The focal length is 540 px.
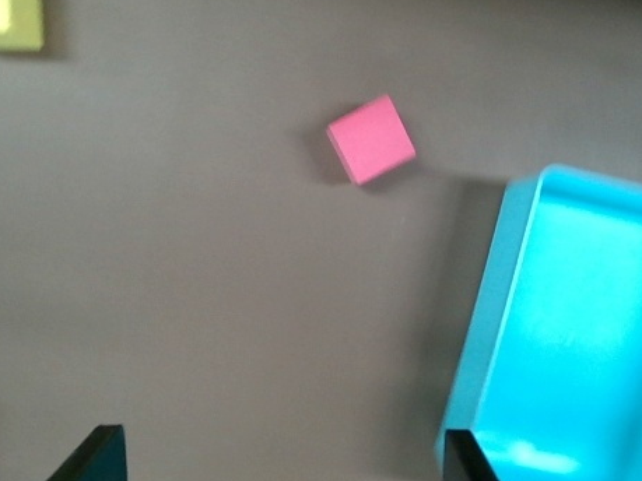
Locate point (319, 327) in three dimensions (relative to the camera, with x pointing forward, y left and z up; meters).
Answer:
(0.568, 0.001, -0.092)

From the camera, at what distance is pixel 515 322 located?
571 mm

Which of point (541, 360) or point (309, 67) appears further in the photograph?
point (541, 360)

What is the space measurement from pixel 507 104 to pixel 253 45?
262mm

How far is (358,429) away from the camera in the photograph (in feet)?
1.907

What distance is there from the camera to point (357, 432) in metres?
0.582

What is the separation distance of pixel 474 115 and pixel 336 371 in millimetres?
302

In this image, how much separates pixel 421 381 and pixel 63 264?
392 mm

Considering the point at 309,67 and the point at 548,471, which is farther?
the point at 548,471

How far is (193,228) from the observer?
1.811 ft

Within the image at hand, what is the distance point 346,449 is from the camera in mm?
583

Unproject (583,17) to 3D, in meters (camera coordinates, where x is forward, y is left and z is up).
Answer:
(0.545, -0.267, 0.227)

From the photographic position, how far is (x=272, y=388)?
1.879 feet

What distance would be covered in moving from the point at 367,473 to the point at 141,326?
289 millimetres

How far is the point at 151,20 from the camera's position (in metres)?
0.529

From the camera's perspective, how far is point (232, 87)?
539 millimetres

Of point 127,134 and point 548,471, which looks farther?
point 548,471

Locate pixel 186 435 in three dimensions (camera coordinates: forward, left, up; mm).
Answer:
(575, 143, -208)

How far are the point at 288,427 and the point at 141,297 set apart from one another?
0.207 meters

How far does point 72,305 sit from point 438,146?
0.410 meters

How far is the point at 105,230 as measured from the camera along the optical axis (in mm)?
549
